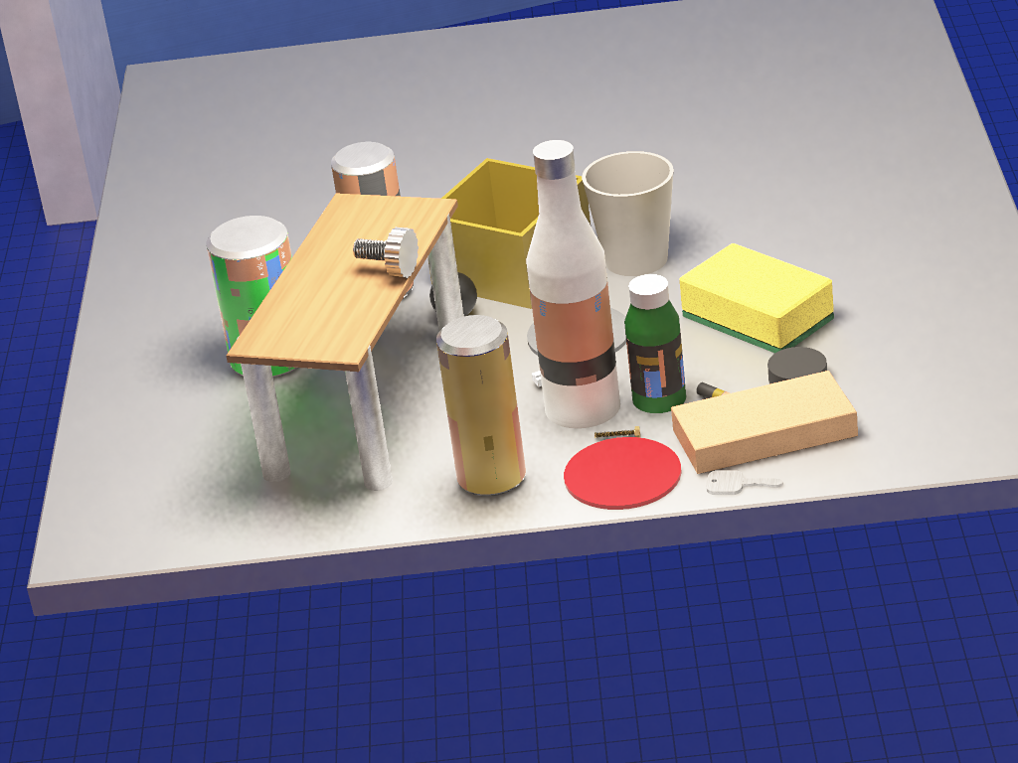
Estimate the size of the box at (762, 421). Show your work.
Physical size ≈ 13.3 cm
Opposite edges: (679, 441), (849, 401)
Size in the image = sqrt((849 - 679)^2 + (441 - 401)^2) = 175 px
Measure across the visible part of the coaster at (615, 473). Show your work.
Physical size ≈ 8.9 cm
Opposite edges: (564, 473), (680, 473)
Size in the image = 680 - 564 = 116 px
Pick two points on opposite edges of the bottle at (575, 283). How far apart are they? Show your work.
Physical size ≈ 5.8 cm
Opposite edges: (530, 288), (606, 280)
Size in the image = sqrt((606 - 530)^2 + (288 - 280)^2) = 76 px
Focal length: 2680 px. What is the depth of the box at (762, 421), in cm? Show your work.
Distance from the camera = focal length * physical size / size in the image = 2680 * 13.3 / 175 = 203.7 cm
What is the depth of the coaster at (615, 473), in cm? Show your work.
Distance from the camera = focal length * physical size / size in the image = 2680 * 8.9 / 116 = 205.6 cm
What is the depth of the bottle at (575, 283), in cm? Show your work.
Distance from the camera = focal length * physical size / size in the image = 2680 * 5.8 / 76 = 204.5 cm
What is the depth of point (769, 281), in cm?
216.6
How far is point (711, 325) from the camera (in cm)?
218.5
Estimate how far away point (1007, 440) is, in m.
2.010
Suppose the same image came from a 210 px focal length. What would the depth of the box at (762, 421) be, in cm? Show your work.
Distance from the camera = focal length * physical size / size in the image = 210 * 13.3 / 175 = 16.0 cm
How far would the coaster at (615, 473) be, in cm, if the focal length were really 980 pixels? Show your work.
Distance from the camera = focal length * physical size / size in the image = 980 * 8.9 / 116 = 75.2 cm
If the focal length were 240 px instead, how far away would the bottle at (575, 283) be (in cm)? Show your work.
Distance from the camera = focal length * physical size / size in the image = 240 * 5.8 / 76 = 18.3 cm
